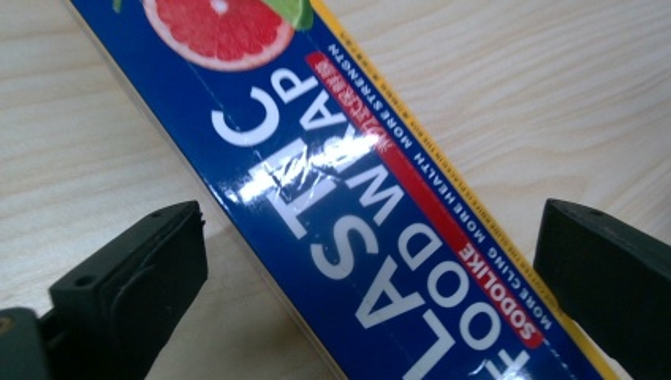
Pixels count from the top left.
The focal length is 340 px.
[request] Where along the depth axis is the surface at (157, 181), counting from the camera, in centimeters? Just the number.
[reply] 11.7
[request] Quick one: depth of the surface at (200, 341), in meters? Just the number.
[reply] 0.108
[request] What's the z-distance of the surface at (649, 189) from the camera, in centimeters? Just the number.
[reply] 18.1
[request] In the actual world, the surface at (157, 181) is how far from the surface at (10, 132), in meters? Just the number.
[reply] 0.047
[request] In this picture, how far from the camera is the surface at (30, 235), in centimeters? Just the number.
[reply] 10.4
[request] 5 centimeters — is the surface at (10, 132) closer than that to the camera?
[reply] No
